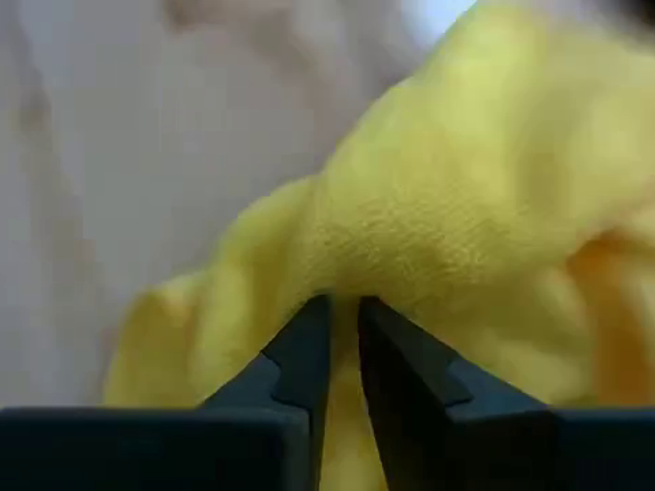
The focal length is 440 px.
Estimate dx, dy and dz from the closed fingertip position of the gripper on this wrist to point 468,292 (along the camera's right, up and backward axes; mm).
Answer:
(28, 7, -1)

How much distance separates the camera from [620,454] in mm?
39

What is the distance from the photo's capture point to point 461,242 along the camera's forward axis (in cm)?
10.7

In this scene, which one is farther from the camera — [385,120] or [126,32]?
[126,32]

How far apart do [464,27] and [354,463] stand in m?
0.125

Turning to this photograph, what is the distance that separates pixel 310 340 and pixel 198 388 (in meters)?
0.035

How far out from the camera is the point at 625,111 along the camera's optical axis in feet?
0.435

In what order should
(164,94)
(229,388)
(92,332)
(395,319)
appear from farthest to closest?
(164,94) > (92,332) > (395,319) > (229,388)

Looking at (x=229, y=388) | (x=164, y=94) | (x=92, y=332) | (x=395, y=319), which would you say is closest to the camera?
(x=229, y=388)

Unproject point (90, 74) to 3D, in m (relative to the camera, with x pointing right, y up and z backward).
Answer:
(-0.074, 0.054, -0.136)

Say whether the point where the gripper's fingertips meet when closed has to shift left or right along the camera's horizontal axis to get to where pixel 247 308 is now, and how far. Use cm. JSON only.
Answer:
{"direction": "left", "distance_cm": 2.6}

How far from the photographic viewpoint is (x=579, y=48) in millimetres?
143

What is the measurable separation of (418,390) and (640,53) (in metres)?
0.142

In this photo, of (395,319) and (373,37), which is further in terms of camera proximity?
(373,37)

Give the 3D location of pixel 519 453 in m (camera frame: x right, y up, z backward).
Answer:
(0.018, -0.019, -0.042)

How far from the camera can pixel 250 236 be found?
112mm

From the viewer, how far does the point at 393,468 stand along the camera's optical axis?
79mm

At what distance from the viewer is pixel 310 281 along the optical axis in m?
0.101

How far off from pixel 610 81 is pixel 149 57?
0.144 metres

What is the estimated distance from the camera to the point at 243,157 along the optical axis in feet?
0.443

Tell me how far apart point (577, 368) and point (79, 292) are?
0.134 metres

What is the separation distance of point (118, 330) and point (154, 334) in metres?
0.012

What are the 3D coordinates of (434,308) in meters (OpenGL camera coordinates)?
(0.026, -0.015, -0.110)

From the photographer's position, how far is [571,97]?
132mm

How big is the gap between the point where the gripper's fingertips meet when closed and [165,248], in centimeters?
5.6

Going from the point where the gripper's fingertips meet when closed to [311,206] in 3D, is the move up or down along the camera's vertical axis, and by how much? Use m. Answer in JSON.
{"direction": "up", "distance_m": 0.028}

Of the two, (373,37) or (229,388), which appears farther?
(373,37)
